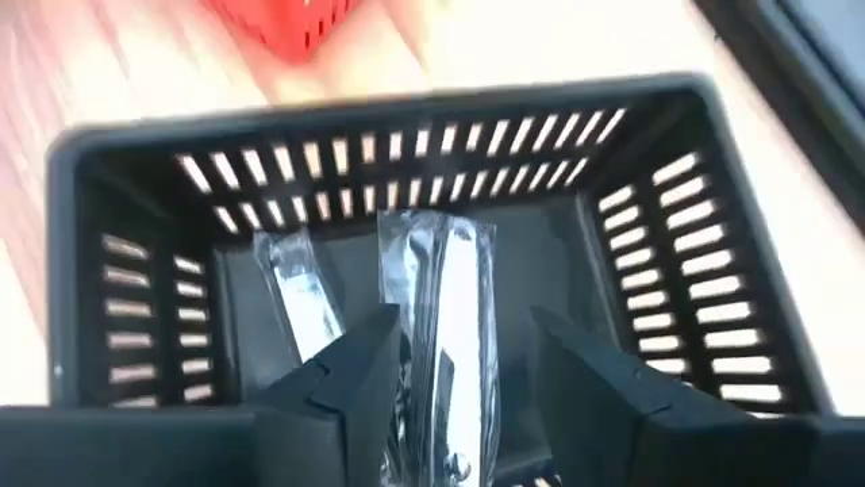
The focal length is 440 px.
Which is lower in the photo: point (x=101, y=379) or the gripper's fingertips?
point (x=101, y=379)
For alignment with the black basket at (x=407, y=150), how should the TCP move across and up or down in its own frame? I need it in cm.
left: 1.6 cm and up: 3.9 cm
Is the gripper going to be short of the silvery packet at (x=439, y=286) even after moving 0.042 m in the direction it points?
no
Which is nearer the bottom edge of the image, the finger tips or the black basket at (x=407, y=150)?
the finger tips
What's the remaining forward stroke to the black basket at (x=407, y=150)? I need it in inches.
approx. 0.7 in
